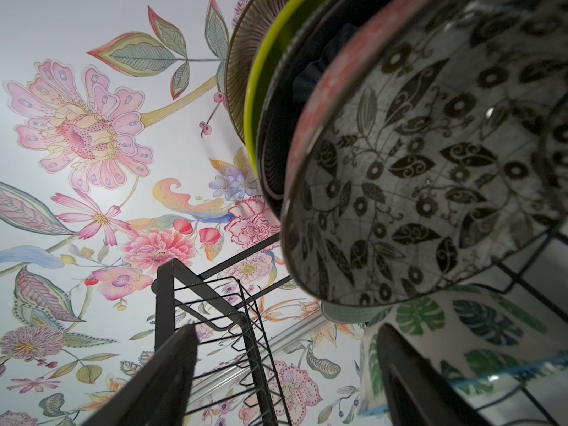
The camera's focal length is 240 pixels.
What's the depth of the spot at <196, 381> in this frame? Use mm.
767 millimetres
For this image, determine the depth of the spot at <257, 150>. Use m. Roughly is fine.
0.09 metres
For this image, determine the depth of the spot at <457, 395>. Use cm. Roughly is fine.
6 centimetres
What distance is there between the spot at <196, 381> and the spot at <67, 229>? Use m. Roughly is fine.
0.63 metres
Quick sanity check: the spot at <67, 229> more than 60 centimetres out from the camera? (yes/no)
No
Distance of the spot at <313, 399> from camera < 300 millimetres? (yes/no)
No
